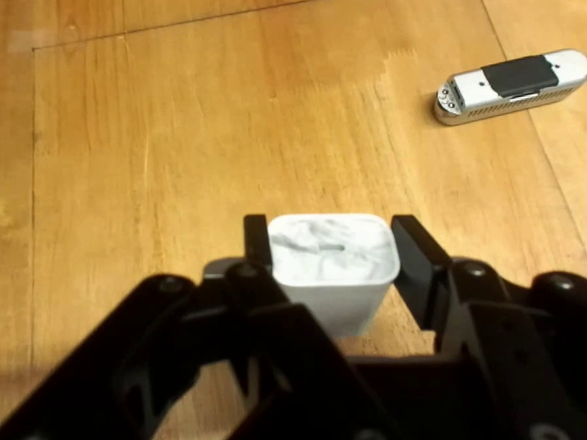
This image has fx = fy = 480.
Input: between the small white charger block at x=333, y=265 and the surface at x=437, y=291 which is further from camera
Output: The small white charger block at x=333, y=265.
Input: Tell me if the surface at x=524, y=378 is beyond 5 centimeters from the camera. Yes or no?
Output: Yes.
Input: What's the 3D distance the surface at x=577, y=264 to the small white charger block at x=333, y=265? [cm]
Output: 18.3 centimeters.
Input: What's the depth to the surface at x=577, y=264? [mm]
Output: 276 millimeters.
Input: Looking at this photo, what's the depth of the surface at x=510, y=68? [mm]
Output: 291 millimeters.
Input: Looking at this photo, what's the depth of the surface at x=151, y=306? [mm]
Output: 107 millimeters.
